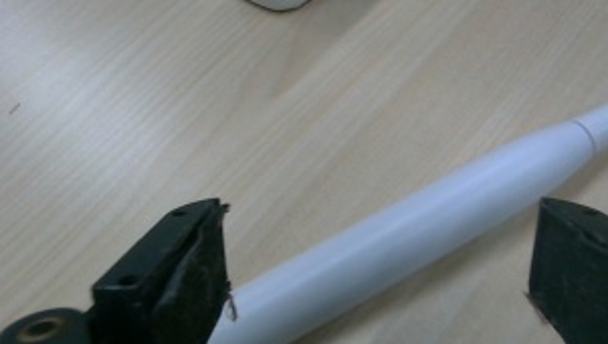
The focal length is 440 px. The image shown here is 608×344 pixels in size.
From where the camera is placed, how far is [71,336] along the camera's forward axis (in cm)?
6.3

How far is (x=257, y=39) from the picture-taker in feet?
0.841

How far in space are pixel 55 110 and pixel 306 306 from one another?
0.705 ft

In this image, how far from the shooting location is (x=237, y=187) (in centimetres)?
20.3

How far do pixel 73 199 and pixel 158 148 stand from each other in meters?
0.049

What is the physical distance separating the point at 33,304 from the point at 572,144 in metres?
0.231

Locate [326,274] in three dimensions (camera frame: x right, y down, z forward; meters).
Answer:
(0.008, 0.034, 0.144)

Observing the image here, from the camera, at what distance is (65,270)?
0.208 metres

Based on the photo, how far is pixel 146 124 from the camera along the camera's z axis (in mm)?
245

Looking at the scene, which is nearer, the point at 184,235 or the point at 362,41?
the point at 184,235

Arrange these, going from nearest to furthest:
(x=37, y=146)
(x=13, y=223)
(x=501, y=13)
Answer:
(x=501, y=13) < (x=13, y=223) < (x=37, y=146)

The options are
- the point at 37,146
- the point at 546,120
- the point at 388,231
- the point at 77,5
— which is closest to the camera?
the point at 388,231

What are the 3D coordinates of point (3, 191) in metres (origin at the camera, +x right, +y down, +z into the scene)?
(-0.162, 0.011, 0.251)

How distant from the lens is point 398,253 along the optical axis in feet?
0.471

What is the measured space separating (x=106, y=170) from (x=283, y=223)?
0.355ft

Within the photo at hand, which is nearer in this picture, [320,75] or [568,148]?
[568,148]

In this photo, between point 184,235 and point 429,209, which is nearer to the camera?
point 184,235

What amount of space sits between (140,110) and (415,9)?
0.522ft

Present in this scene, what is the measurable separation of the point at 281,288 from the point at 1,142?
8.72 inches

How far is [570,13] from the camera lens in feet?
0.648

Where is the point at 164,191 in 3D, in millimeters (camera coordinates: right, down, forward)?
(-65, 9, 215)

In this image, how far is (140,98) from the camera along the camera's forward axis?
0.259 meters

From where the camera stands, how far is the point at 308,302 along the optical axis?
144mm
